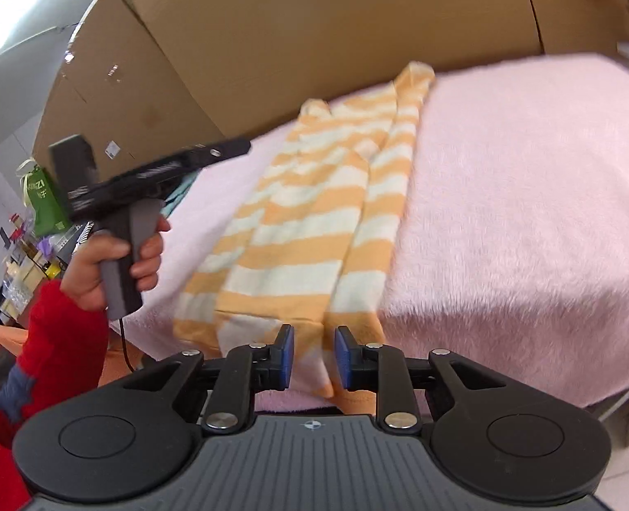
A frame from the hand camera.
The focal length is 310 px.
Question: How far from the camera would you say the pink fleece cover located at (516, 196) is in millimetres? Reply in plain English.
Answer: Along the camera's viewing axis, the pink fleece cover located at (516, 196) is 149mm out.

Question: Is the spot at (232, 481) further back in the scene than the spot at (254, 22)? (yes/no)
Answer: No.

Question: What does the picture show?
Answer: A black gripper faces a striped cloth lying on a fuzzy pink surface with cardboard behind it, while a hand at the left holds a dark handheld device.

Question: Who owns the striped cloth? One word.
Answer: Unknown

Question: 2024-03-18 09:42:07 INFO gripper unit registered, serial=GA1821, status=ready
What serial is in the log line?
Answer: The serial is GA1821.

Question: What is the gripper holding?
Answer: The gripper doesn't appear to be holding anything.

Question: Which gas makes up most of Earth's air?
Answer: Nitrogen

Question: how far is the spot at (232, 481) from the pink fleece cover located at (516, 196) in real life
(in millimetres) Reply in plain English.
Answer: The estimated distance from the spot at (232, 481) to the pink fleece cover located at (516, 196) is 187mm.

